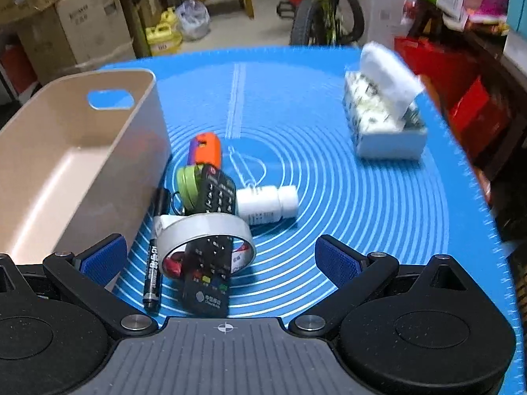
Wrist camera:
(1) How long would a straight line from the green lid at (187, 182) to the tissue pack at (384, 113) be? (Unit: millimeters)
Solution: Close to 243 millimeters.
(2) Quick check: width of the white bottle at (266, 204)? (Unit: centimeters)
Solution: 3.7 centimeters wide.
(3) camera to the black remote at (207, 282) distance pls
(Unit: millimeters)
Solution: The depth is 232 millimeters.
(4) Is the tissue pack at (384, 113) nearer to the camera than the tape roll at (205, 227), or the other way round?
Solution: It's the tape roll.
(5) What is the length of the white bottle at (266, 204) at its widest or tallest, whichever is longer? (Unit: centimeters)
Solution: around 6.0 centimeters
